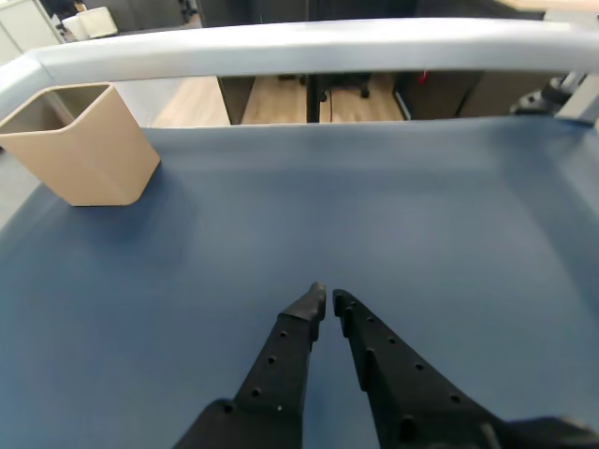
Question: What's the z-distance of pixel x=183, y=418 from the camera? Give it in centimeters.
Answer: ~19.9 cm

